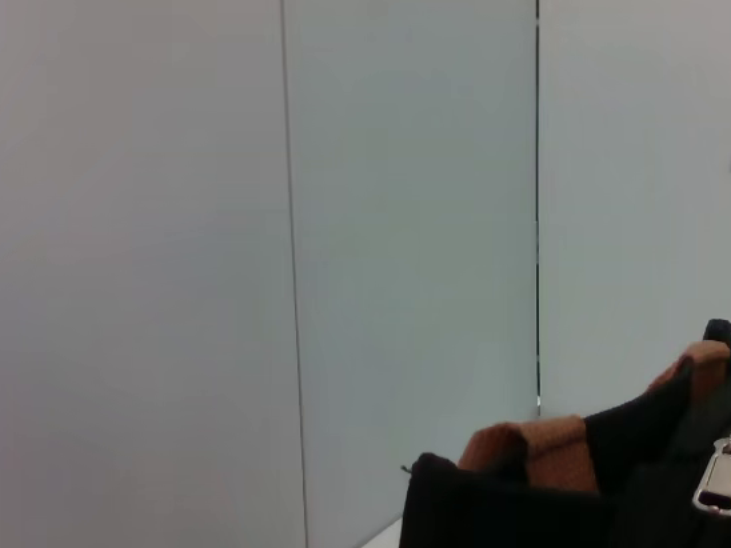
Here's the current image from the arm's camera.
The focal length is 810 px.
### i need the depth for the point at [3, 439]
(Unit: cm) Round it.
45

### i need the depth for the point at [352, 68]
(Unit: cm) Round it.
65

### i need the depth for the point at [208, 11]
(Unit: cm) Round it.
55

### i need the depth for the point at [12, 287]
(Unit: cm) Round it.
45

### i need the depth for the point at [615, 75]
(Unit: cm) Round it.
80

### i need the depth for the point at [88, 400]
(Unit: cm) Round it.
49

